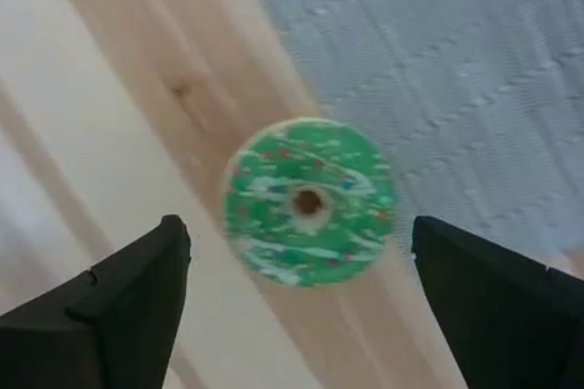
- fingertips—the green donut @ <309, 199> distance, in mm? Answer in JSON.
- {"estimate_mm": 10}
